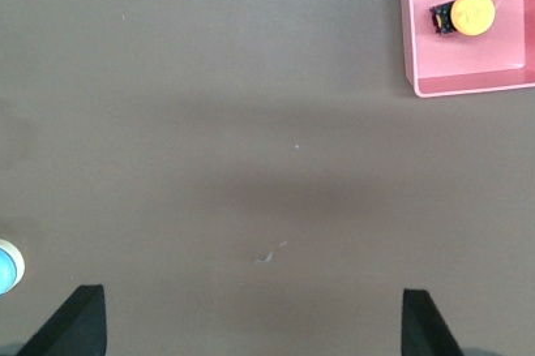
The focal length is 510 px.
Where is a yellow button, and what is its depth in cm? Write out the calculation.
Position in the image: (473, 11)
Opposite edges: (450, 13), (493, 13)
Size in the image = 493 - 450 = 43 px
True size: about 3.9 cm
Depth = focal length * true size / size in the image = 510 * 3.9 / 43 = 46.3 cm
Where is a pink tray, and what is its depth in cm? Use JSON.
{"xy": [521, 54], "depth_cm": 53.5}
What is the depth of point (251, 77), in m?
0.541
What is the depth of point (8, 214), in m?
0.567
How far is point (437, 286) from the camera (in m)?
0.582
